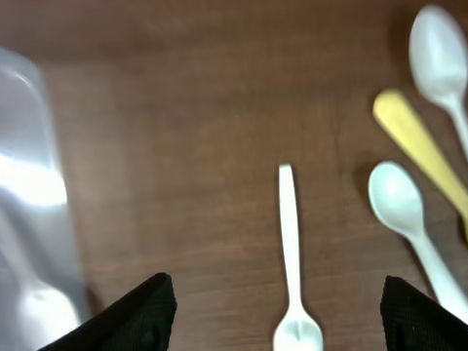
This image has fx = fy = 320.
Does nudging the loose white spoon at pixel [290, 254] toward the right edge of the picture mean closing in on the yellow spoon at pixel [447, 185] sideways?
Answer:
Yes.
Were the wrist camera rolled upside down about its lens axis, would the loose white spoon at pixel [290, 254] show up to the left or right of the yellow spoon at pixel [447, 185]?
Answer:
Right.
Which of the loose white spoon at pixel [290, 254] or the yellow spoon at pixel [447, 185] survives longer if the picture is cropped downward from its top?
Answer:
The loose white spoon.
When handing tools across in bottom-to-top image order, which of the yellow spoon at pixel [447, 185] or the loose white spoon at pixel [290, 254] passes over first?
Answer:
The loose white spoon.
